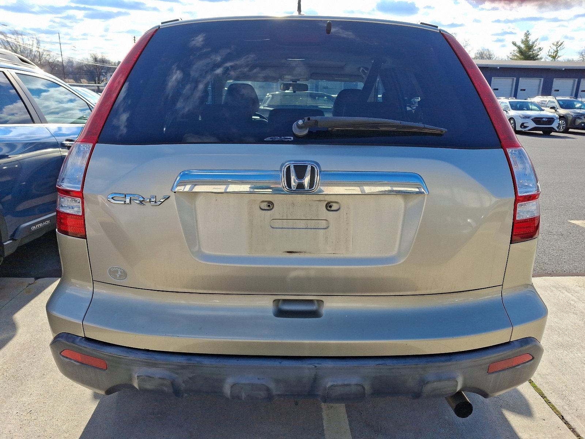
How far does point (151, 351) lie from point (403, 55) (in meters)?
1.62

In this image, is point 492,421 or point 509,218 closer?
point 509,218

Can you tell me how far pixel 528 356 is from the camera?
1821mm

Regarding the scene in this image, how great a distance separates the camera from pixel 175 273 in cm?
172

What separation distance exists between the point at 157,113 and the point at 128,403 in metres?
1.57

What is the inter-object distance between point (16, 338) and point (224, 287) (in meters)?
2.12

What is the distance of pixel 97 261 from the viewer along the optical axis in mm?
1774

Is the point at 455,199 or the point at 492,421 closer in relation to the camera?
the point at 455,199

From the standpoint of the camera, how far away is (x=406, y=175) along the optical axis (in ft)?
5.45

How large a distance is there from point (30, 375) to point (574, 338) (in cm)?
348

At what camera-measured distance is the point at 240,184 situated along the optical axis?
1.63 meters

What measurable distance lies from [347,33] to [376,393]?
5.08 ft

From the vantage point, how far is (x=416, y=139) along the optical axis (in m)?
1.75

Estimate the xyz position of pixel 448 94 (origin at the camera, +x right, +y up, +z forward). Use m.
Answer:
(0.65, 0.52, 1.91)

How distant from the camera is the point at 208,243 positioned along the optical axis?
67.0 inches

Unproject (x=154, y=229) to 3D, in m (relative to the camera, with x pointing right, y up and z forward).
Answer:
(-0.51, -0.04, 1.69)

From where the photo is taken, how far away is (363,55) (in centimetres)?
210

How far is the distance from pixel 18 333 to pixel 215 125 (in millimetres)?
2345

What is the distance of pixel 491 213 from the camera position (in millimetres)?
1722

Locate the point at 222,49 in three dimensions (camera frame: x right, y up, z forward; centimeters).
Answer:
(-30, 74, 203)
